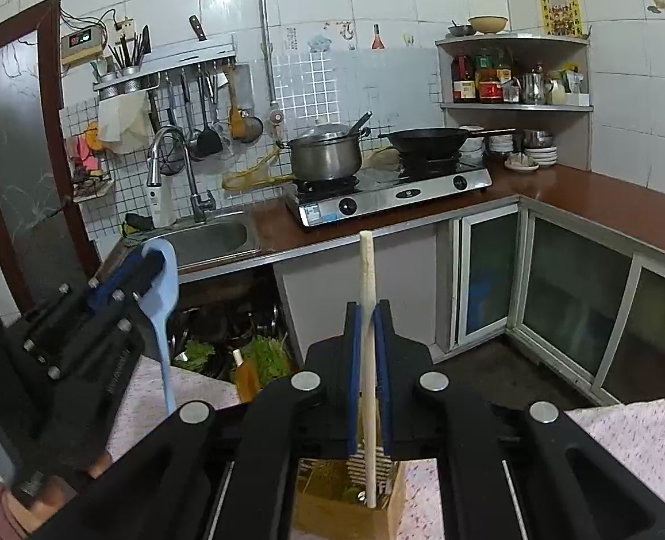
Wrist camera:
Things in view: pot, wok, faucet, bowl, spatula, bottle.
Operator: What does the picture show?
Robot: A kitchen with a corner counter, a sink and a gas stove, seen past black grippers, one of which holds a light wooden stick over a wooden holder.
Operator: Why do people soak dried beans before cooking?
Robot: Soaking softens them so they cook faster and more evenly.
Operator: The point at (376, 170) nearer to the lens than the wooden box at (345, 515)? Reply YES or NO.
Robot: NO
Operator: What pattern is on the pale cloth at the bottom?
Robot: Small pinkish specks
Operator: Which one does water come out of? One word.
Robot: Faucet
